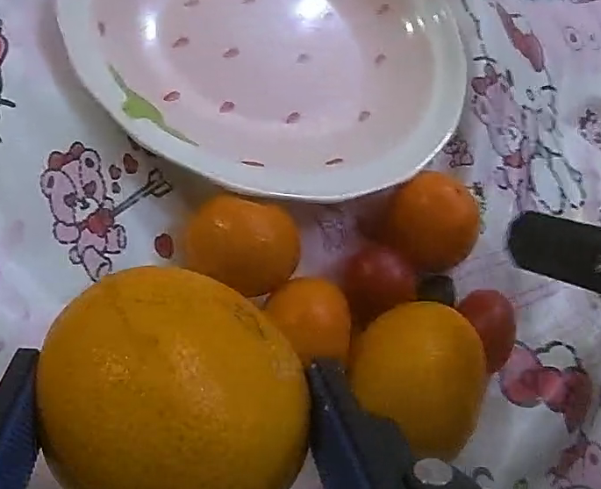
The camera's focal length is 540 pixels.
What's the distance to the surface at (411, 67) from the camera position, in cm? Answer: 26.8cm.
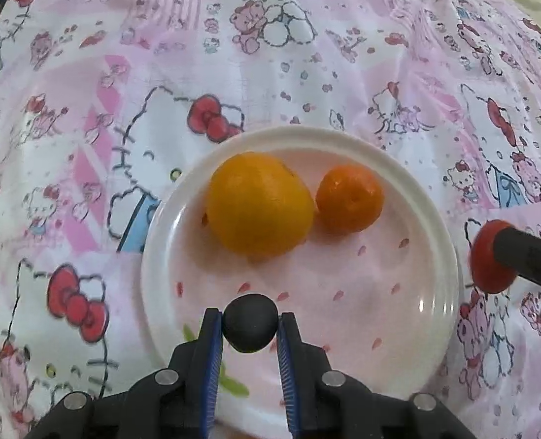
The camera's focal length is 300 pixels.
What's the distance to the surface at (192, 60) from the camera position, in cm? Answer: 23.4cm.
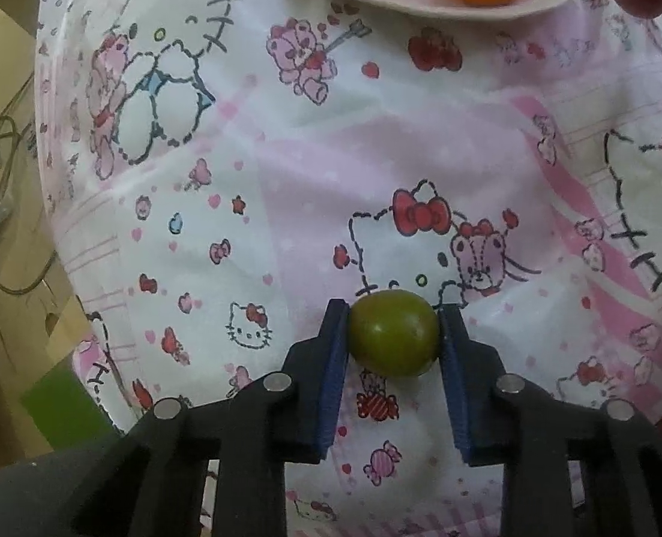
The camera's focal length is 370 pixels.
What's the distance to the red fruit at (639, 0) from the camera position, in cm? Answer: 7.4cm.
